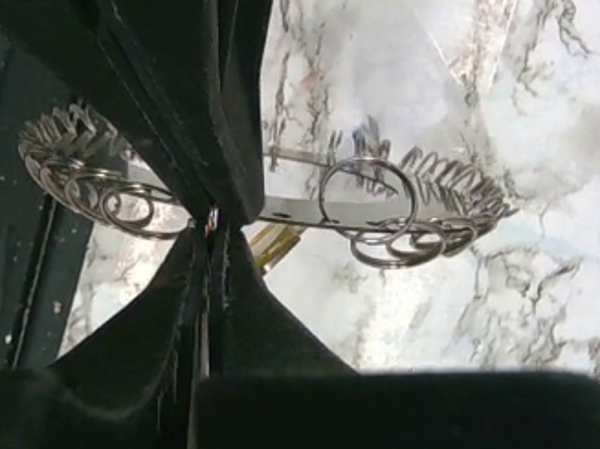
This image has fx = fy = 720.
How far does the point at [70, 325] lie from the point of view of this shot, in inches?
16.1 inches

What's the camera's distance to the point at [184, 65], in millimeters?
102 millimeters

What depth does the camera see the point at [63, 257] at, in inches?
15.9 inches

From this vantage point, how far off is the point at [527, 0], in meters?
0.354 meters

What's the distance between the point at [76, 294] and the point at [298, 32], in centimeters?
19.1 centimeters

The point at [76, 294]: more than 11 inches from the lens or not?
Yes

